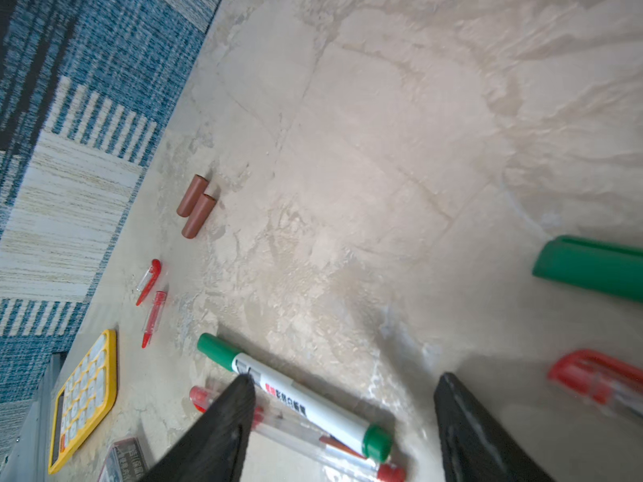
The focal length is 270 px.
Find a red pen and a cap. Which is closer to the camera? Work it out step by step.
Red pen: at (153, 320), depth ≈ 25.2 cm
Cap: at (378, 442), depth ≈ 10.1 cm
Comparison: 10.1 < 25.2
Closer: cap
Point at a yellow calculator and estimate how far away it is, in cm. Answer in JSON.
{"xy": [86, 397], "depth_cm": 28.8}
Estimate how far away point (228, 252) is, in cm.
20.5
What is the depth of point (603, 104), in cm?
8.9
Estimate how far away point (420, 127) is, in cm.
12.8
